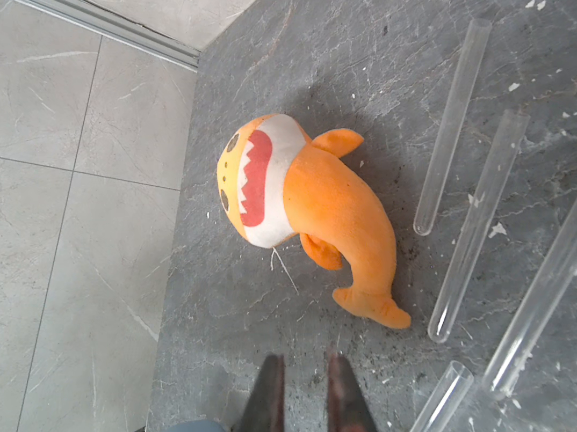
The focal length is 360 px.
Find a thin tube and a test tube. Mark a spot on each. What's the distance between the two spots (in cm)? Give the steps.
Thin tube: at (478, 29), depth ≈ 26.1 cm
Test tube: at (514, 121), depth ≈ 23.3 cm
Difference across the image ≈ 6.6 cm
Depth difference = 26.1 - 23.3 = 2.8 cm
Straight-line distance = √(difference across the image² + depth difference²) = √(6.6² + 2.8²) = 7.2 cm
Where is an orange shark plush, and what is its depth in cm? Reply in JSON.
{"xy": [289, 188], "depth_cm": 29.6}
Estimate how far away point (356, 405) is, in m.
0.074
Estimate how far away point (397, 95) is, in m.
0.315
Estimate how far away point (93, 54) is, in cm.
69.8
